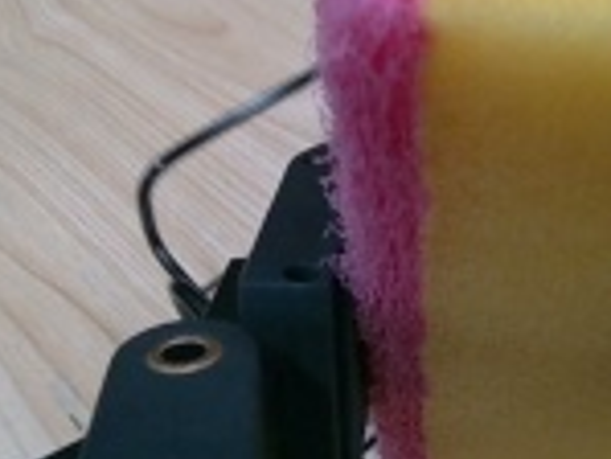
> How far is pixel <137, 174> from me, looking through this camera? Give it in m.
About 0.281 m.
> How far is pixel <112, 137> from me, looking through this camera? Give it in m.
About 0.291 m.
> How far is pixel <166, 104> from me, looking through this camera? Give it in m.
About 0.297 m.
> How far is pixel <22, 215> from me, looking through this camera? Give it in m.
About 0.277 m.
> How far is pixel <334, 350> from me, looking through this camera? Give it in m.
About 0.075 m.
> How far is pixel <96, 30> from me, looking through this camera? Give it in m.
About 0.324 m.
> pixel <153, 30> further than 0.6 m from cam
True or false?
false
